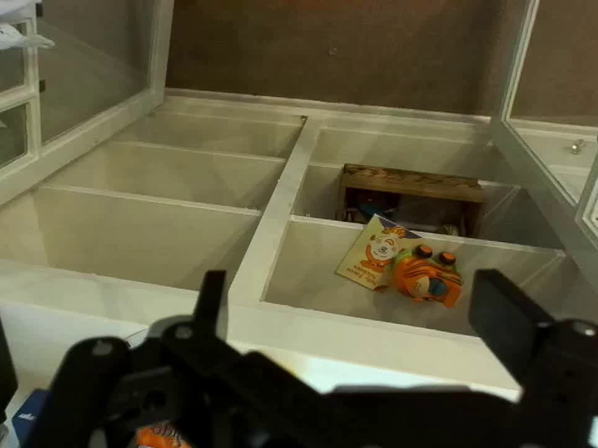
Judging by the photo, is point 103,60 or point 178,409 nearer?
point 178,409

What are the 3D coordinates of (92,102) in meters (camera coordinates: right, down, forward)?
(-0.467, -0.274, 1.005)

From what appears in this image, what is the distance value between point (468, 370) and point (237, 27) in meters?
1.272

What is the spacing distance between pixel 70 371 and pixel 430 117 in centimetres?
146.2

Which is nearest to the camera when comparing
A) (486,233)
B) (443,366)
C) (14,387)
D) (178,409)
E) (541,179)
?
(178,409)

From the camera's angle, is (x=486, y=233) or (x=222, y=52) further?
(x=222, y=52)

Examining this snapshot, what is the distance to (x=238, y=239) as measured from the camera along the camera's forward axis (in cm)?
81.5

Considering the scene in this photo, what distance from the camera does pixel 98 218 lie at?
834 mm

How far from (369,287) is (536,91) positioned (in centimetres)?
85.6

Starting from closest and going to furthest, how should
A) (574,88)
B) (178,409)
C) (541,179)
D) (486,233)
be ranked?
(178,409)
(541,179)
(486,233)
(574,88)

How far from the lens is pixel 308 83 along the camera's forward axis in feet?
4.846

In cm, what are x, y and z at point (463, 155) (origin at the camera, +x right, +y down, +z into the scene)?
(44.9, -18.7, 129.3)

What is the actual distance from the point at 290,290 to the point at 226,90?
903 millimetres

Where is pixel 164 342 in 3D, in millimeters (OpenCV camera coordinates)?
(-33, 29, 110)

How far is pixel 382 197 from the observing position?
115.7cm

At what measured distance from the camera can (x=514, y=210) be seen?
107.2 cm

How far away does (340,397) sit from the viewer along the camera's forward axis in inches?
3.73

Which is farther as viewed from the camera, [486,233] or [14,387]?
[486,233]

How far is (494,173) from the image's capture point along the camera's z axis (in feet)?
4.248

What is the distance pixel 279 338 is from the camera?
492 millimetres

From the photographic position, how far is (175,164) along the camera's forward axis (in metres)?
1.084

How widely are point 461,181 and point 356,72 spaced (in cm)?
52.6

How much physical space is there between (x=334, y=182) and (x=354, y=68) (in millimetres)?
475
